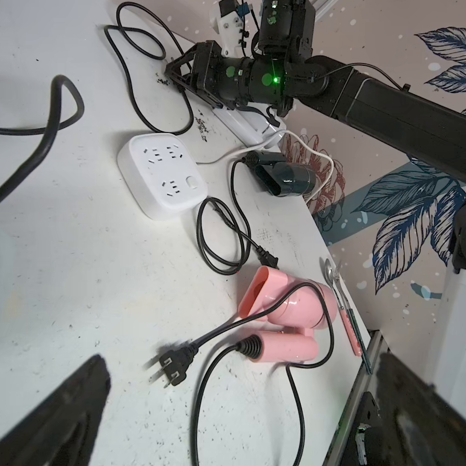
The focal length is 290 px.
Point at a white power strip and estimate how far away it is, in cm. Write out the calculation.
Location: (162, 174)
Endpoints: (140, 134), (182, 212)
Size in the image = √((182 − 140)² + (212 − 134)²) = 89 px
True size ≈ 9.9 cm
Distance = focal length × true size ÷ size in the image = 290 × 9.9 ÷ 89 = 32.3 cm
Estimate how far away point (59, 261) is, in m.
0.24
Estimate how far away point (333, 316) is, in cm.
43.0
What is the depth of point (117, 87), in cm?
38.9
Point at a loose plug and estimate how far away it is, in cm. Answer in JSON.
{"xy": [171, 366], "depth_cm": 26.3}
